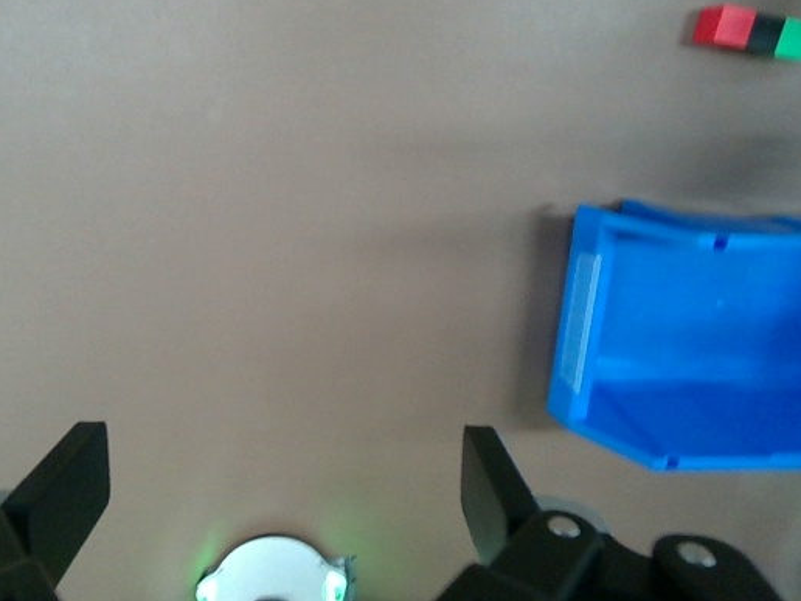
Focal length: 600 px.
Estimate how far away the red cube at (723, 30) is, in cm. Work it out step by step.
Physical span ~ 3.7 cm
Endpoints: (722, 45), (727, 5)
Span in pixels = sqrt((727 - 722)**2 + (45 - 5)**2) = 40 px
Depth = focal length * physical span / span in pixels = 600 * 3.7 / 40 = 55.5 cm
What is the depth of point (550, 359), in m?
0.71
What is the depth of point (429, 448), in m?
0.73
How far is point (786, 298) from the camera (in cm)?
70.3
